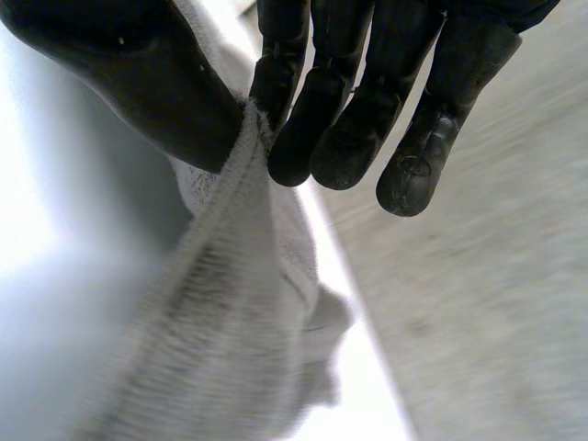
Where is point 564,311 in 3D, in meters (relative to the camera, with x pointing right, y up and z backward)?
(0.333, -0.115, -0.436)

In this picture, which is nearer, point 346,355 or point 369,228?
point 346,355

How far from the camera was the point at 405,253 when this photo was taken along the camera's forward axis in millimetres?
554

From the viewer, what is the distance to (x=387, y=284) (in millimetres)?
561

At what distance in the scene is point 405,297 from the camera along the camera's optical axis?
0.54m

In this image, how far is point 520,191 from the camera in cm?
48.4

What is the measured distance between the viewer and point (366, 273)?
0.58m

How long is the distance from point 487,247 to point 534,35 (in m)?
0.31

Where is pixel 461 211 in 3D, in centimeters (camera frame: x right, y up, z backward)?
(24.7, 0.8, -52.1)

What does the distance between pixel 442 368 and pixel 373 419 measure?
127 millimetres

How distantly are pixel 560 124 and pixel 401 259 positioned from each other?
0.28 m

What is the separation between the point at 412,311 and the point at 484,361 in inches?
4.28

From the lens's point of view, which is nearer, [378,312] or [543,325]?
[543,325]

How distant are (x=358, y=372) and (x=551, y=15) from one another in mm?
560

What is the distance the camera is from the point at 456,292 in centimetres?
50.6

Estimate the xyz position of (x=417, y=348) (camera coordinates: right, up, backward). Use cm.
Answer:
(18.3, -18.9, -52.0)

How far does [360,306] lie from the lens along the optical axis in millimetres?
575

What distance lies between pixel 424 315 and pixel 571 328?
0.561 ft

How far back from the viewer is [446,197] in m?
0.54

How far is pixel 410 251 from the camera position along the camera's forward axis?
0.55 m
